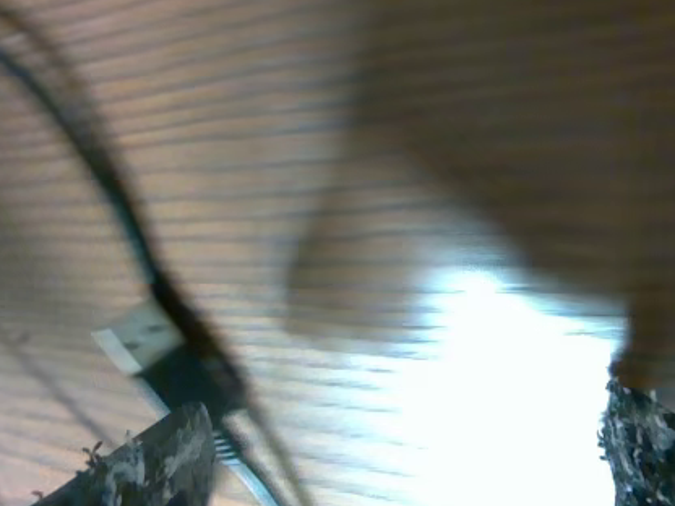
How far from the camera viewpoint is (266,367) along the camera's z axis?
122mm

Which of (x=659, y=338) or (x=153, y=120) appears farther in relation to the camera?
(x=153, y=120)

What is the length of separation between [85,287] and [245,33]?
0.259 feet

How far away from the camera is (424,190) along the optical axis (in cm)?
9.1

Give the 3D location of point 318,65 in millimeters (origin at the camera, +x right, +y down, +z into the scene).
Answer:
(-3, -32, 91)

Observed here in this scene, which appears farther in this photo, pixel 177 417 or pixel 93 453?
pixel 93 453

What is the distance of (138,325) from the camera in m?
0.12

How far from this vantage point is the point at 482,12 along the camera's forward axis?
0.251ft

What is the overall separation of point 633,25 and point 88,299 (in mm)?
132

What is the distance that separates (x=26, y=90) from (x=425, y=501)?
126 mm

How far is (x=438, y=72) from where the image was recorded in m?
0.08

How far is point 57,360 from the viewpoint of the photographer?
0.15 meters

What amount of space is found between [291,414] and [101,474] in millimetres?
58

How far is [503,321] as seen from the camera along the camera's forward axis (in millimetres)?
93

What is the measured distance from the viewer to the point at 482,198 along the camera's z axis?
8.7 centimetres

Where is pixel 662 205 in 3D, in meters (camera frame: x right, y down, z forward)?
(0.050, -0.007, 0.075)

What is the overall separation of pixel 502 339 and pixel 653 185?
3.7 centimetres

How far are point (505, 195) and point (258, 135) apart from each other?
0.153ft

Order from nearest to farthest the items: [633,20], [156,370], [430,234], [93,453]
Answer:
1. [633,20]
2. [430,234]
3. [156,370]
4. [93,453]

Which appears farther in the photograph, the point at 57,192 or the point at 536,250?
the point at 57,192

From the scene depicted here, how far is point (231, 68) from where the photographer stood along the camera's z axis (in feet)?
0.32

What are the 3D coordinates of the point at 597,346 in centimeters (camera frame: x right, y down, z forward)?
(4.6, 1.6, 8.7)

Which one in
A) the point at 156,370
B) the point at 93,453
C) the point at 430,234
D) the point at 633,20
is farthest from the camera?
the point at 93,453
